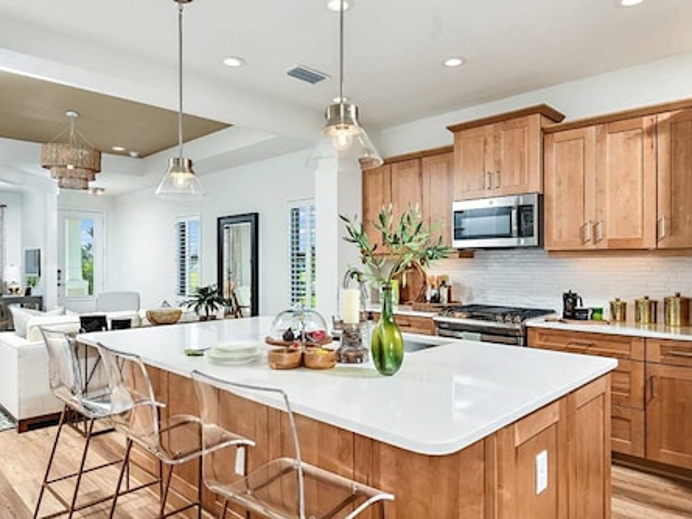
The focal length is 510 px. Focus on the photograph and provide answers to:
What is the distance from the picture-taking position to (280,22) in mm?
3076

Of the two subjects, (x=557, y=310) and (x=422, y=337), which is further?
(x=557, y=310)

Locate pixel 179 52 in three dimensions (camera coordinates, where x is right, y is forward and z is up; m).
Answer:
(-1.14, 3.47, 1.42)

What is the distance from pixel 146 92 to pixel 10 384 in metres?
2.64

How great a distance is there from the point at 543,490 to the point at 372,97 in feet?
11.5

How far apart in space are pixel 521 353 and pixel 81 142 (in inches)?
264

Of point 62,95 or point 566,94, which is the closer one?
point 566,94

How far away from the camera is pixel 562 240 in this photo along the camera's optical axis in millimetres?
3943

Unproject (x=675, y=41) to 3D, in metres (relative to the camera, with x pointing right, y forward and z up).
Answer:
(2.18, 3.30, 1.45)

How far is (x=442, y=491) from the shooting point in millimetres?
1547

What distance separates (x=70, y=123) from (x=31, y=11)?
3477 millimetres

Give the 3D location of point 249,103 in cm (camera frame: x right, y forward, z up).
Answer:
(-83, 437, 135)

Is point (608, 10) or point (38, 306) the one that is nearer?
point (608, 10)

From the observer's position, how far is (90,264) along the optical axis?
10.2 metres

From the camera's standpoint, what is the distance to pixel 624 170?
360cm

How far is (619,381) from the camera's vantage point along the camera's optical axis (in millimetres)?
3305

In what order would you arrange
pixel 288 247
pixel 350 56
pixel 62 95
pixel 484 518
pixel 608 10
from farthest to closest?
pixel 288 247 > pixel 62 95 > pixel 350 56 > pixel 608 10 > pixel 484 518

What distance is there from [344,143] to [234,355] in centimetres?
109

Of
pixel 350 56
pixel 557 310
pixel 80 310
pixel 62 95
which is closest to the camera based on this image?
pixel 350 56

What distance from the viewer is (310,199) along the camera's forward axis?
6.23 m

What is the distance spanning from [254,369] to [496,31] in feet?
8.30

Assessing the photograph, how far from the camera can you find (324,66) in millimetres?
3767

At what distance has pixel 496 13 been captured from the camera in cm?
293
